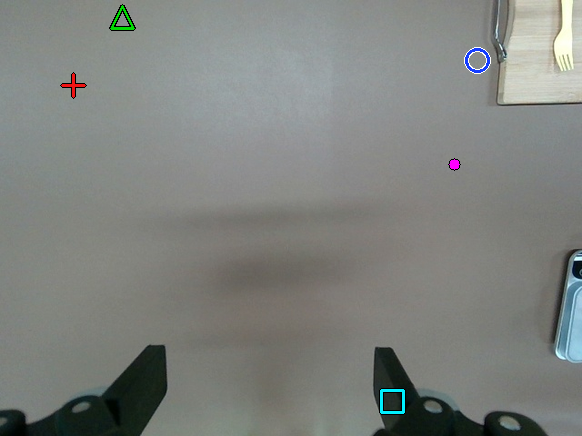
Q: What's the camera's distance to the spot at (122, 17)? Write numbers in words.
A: forty-seven centimetres
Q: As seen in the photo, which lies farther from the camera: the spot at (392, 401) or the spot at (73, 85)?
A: the spot at (73, 85)
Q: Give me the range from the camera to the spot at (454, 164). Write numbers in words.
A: fifty-five centimetres
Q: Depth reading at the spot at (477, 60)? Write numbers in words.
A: fifty-one centimetres
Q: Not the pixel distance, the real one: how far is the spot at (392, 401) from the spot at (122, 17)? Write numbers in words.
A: fifty-six centimetres
